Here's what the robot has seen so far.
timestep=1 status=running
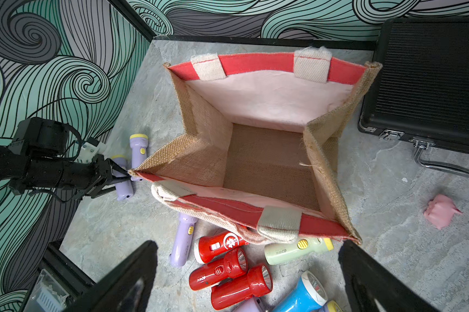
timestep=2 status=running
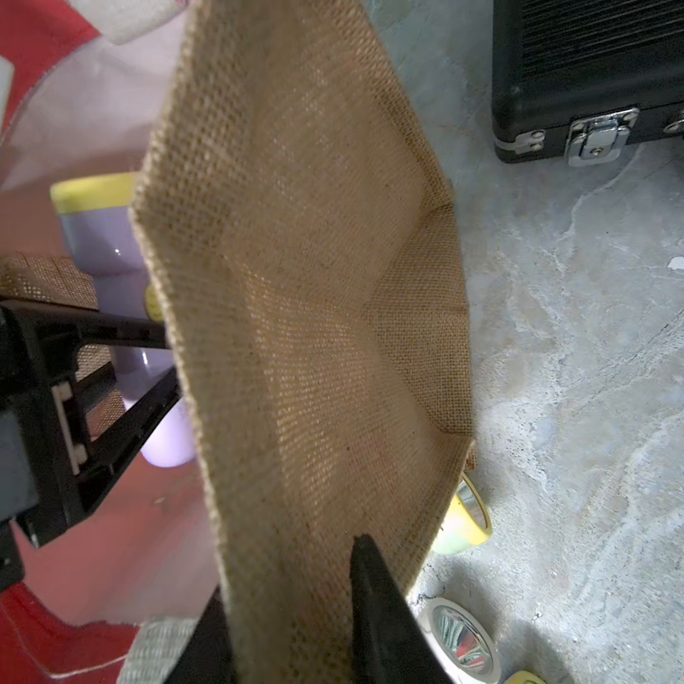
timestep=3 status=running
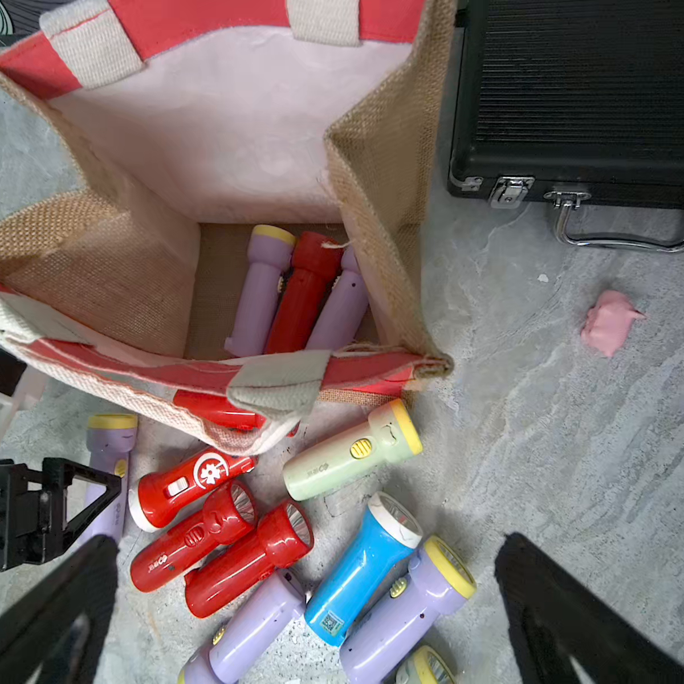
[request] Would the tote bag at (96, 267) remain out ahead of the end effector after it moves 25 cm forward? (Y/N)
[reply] N.
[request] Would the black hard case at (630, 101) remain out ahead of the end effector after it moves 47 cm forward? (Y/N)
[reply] N.
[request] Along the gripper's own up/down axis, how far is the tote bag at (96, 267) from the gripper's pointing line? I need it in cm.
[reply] up: 1.5
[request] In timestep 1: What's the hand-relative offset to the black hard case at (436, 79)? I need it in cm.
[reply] right: 32.1, up: 4.5, forward: 26.2
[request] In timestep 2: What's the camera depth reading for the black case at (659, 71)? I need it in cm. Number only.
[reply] 18.0
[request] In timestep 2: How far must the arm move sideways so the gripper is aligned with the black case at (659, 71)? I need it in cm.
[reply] right: 16.8
